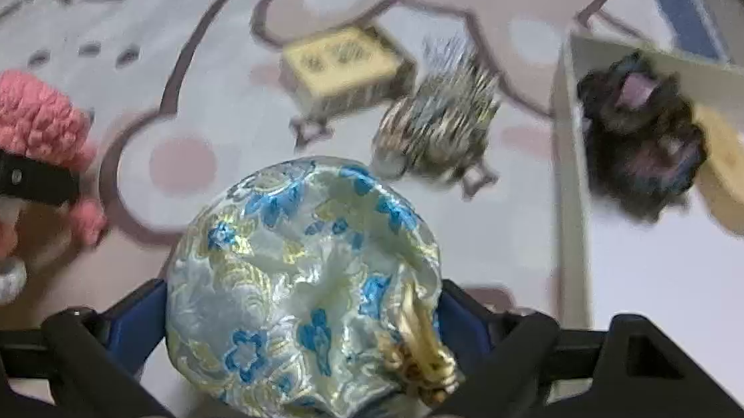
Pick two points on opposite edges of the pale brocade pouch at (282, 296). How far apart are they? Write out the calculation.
True size ≈ 7.2 cm
Opposite edges: (167, 316), (440, 270)
Apparent size = √((440 − 167)² + (316 − 270)²) = 277 px
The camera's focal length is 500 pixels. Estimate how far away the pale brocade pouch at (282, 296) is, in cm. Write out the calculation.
Distance from the camera = focal length × true size ÷ apparent size = 500 × 7.2 ÷ 277 = 13.0 cm
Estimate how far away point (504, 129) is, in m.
0.291
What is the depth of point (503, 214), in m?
0.248
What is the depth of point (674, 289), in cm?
19.5
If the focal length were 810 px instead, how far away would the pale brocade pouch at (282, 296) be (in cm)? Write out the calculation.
Distance from the camera = focal length × true size ÷ apparent size = 810 × 7.2 ÷ 277 = 21.1 cm
